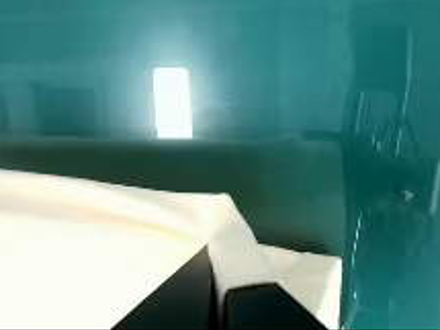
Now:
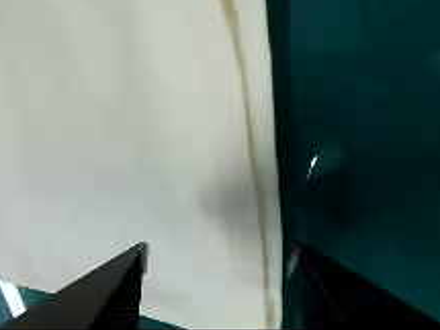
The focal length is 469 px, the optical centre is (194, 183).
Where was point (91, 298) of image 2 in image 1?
on the gripper
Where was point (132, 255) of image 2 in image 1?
on the gripper
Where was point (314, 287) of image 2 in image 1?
on the gripper
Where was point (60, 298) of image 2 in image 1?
on the gripper
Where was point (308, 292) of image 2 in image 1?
on the gripper
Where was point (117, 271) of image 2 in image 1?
on the gripper
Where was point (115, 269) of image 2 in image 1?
on the gripper
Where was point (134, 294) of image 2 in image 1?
on the gripper
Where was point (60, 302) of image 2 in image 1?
on the gripper
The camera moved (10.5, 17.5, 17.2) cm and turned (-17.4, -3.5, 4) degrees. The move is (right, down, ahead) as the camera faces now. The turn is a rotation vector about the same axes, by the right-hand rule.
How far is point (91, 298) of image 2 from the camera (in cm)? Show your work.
Same point in image 1: it moves with the camera, so can't triangulate
Estimated depth ≈ 11.9 cm
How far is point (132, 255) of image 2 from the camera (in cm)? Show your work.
Same point in image 1: it moves with the camera, so can't triangulate
Estimated depth ≈ 15.2 cm
